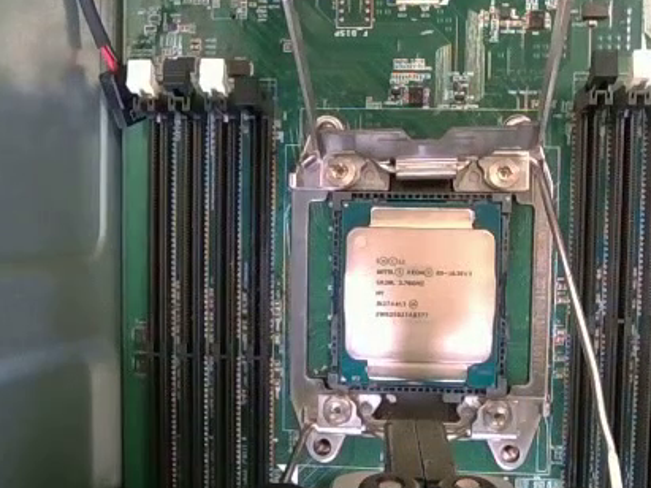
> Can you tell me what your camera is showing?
It shows a green computer motherboard with an Intel Xeon processor sitting in an open socket, with long black memory slots on both sides.
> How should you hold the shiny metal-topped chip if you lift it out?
By its edges, without touching the contacts
> Is the cpu at pixel (420,295) less than 240 mm from the camera?
Yes.
> What distance separates the spot at (471,26) from the cpu at pixel (420,295)?
~80 mm.
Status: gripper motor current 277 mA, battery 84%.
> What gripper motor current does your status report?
277 mA
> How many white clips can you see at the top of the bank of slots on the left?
There are two white clips there.
